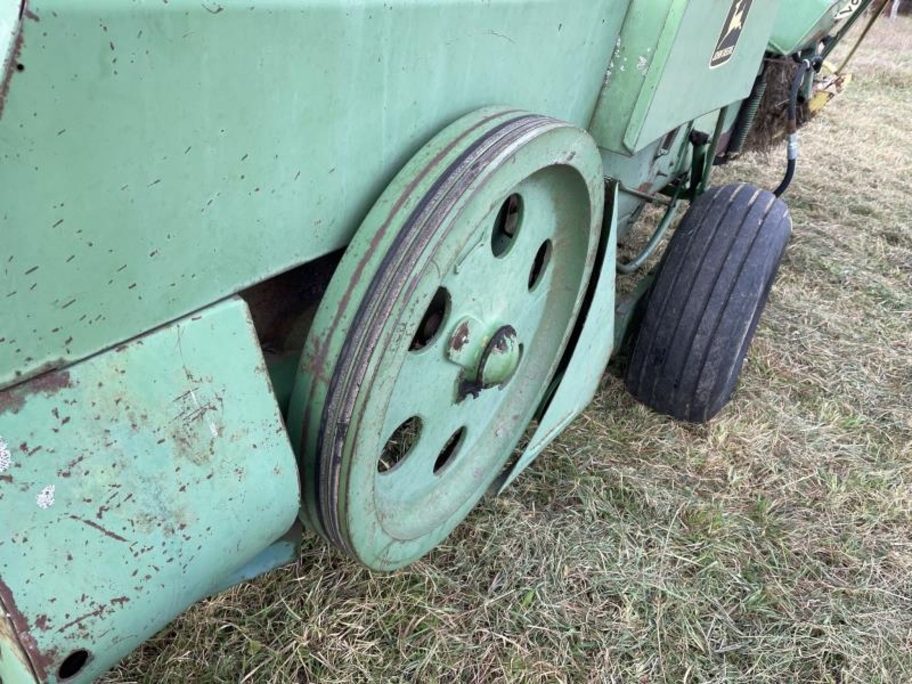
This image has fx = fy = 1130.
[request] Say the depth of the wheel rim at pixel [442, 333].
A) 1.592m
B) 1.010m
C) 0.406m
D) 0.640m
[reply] A
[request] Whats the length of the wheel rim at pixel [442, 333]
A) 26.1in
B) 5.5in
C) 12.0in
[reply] A
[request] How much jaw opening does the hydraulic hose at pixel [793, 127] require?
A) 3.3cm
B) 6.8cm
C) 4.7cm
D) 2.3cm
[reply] D
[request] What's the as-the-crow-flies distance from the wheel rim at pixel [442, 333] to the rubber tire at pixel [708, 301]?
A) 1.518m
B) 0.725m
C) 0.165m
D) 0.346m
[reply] B
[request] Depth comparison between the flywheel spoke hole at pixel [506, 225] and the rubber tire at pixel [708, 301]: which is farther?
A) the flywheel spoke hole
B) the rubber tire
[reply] B
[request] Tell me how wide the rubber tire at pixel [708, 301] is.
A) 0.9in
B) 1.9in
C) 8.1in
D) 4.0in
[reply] C
